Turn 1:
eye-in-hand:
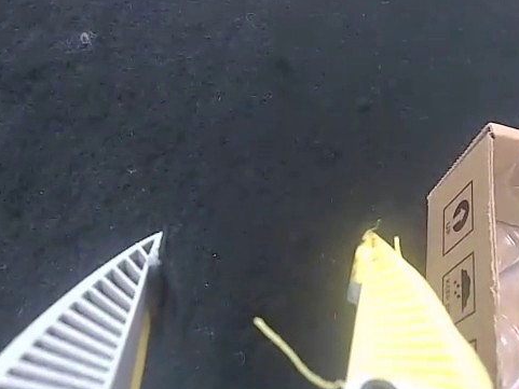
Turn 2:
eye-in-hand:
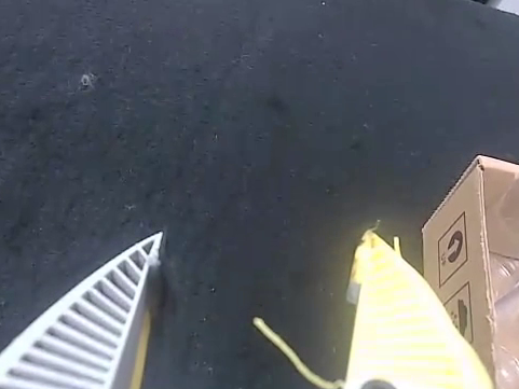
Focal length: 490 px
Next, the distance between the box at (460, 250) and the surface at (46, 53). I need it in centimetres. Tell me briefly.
Somewhere around 23.9 centimeters.

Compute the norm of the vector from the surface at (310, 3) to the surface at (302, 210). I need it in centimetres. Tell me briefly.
18.8 centimeters

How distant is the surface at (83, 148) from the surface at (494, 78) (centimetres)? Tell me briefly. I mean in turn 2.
Looks like 26.2 centimeters.

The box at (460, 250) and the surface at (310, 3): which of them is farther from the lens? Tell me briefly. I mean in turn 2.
I think the surface at (310, 3).

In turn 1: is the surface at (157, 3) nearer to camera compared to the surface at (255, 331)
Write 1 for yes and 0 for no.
0

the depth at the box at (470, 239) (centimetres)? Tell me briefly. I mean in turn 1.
Roughly 17.6 centimeters from the viewpoint.

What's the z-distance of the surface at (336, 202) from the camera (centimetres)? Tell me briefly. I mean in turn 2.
I'd say 24.3 centimeters.

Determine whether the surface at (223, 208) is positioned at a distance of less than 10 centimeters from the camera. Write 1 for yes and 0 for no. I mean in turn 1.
0

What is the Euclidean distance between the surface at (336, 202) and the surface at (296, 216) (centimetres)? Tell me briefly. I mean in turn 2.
That's roughly 2.2 centimeters.

